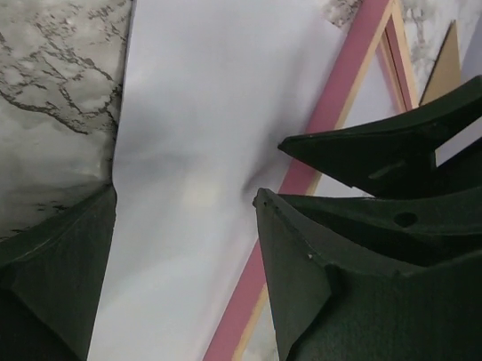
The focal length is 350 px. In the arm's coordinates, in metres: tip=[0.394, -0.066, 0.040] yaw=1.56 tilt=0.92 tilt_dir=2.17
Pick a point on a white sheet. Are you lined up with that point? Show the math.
White sheet: at (231, 50)
Spot straight below the gripper: (145, 176)
Offset right in the picture ≈ 0.059 m
Offset up in the picture ≈ 0.054 m
Picture right, in the arm's axes = (cos(yaw), sin(yaw)) = (cos(1.56), sin(1.56)) = (0.011, 1.000)
Picture up, in the arm's axes = (-sin(yaw), cos(yaw)) = (-1.000, 0.011)
Move = offset right · picture right + offset up · picture up = 0.059 · (0.011, 1.000) + 0.054 · (-1.000, 0.011) = (-0.053, 0.060) m
Target = tip + move = (0.394, -0.066) + (-0.053, 0.060) = (0.341, -0.006) m
Length of the move = √((-0.053)² + 0.060²) = 0.080 m
Lined up (within 0.02 m)? 0.080 ≥ 0.02, so no
